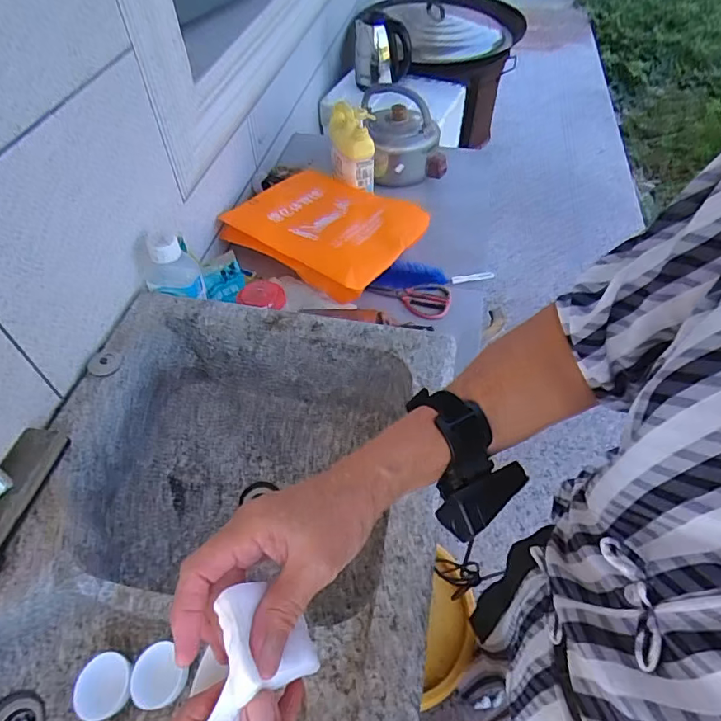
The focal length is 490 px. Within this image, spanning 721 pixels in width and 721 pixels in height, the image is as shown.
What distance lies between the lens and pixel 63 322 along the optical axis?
684 millimetres

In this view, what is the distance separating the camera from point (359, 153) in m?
1.128

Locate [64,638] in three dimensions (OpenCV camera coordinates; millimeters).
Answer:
(-355, 333, 591)

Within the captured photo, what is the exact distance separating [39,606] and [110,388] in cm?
29.8

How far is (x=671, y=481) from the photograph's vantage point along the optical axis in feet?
0.753

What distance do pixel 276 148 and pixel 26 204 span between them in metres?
0.793

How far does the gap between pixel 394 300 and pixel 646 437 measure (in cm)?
80.2

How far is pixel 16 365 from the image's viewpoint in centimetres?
61.7

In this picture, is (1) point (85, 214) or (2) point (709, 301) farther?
(1) point (85, 214)

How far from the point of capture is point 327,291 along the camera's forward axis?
3.321 ft

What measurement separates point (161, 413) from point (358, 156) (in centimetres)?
71.3

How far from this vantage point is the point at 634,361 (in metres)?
0.323

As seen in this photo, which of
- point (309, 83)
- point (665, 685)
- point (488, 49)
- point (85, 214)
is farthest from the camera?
point (488, 49)

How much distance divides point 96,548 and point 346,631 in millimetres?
371

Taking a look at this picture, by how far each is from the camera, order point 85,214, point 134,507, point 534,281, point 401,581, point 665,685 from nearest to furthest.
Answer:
point 665,685 < point 401,581 < point 85,214 < point 134,507 < point 534,281

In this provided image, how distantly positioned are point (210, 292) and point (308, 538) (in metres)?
0.738

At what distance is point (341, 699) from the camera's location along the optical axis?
1.620 feet

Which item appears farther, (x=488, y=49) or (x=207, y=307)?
(x=488, y=49)

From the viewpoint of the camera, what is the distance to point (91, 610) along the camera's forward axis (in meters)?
0.602

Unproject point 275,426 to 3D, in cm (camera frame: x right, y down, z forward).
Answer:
(-15.4, 11.9, 89.6)

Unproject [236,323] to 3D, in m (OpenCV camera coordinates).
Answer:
(-0.199, -0.059, 0.790)

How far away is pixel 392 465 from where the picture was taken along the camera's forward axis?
32.0cm
